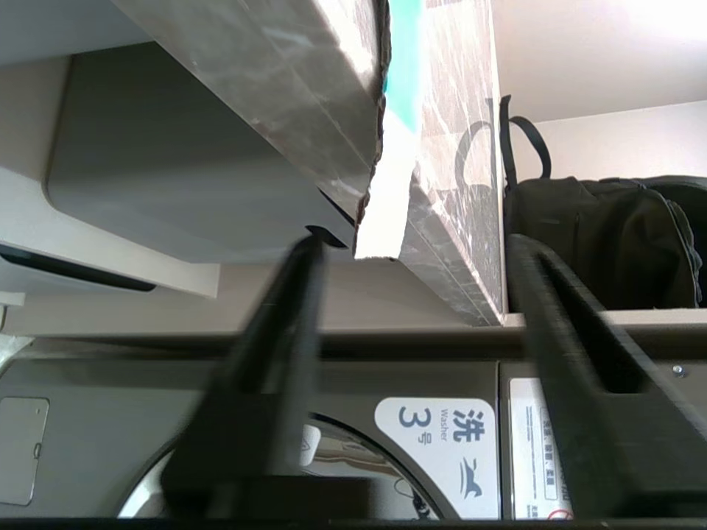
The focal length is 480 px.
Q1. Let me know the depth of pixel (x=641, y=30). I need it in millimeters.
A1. Pixel (x=641, y=30) has a depth from the camera of 741 millimeters.

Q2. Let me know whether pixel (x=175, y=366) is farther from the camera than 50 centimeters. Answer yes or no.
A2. yes

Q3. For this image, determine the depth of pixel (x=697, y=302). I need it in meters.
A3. In camera coordinates, pixel (x=697, y=302) has a depth of 0.524 meters.

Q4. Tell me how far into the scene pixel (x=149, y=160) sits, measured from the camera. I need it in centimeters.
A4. Pixel (x=149, y=160) has a depth from the camera of 39.7 centimeters.

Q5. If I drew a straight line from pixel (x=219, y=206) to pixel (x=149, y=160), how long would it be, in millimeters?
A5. In the real scene, pixel (x=219, y=206) and pixel (x=149, y=160) are separated by 65 millimeters, point to point.

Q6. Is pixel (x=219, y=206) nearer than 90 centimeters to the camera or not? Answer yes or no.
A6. yes

